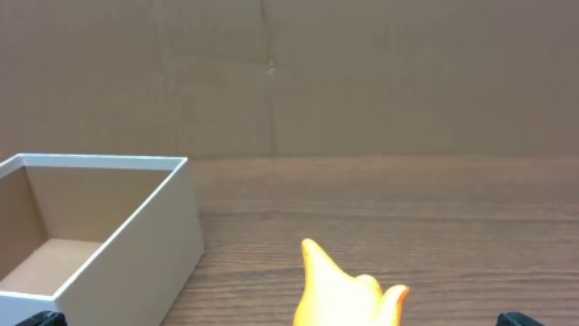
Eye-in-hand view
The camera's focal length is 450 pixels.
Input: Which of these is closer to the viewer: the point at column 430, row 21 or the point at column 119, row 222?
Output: The point at column 119, row 222
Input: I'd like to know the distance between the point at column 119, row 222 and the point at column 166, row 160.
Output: 9.9 cm
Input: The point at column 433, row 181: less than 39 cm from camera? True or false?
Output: False
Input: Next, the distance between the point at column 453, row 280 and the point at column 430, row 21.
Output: 32.0 cm
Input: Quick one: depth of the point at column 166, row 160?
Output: 40.2 cm
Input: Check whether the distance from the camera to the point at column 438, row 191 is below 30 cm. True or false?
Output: False
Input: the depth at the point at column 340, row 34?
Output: 56.5 cm
